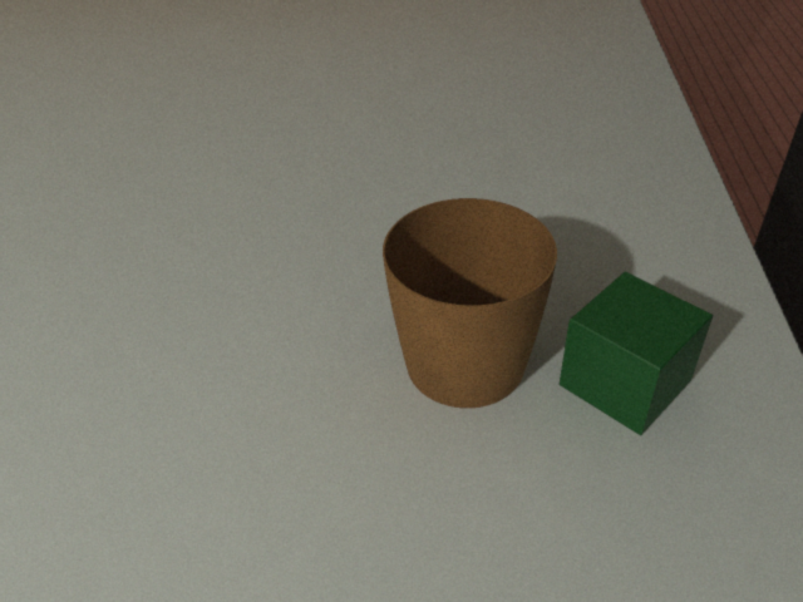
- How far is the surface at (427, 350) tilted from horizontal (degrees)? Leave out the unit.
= 83
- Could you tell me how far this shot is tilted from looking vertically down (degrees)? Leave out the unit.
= 48
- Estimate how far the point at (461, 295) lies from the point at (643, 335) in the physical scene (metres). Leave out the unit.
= 0.13
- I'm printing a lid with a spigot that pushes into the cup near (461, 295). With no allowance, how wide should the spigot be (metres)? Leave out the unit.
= 0.10
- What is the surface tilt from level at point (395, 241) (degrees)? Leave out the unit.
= 86
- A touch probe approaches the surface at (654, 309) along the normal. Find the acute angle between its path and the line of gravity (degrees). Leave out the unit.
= 0
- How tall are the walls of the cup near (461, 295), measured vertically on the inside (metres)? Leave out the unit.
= 0.09
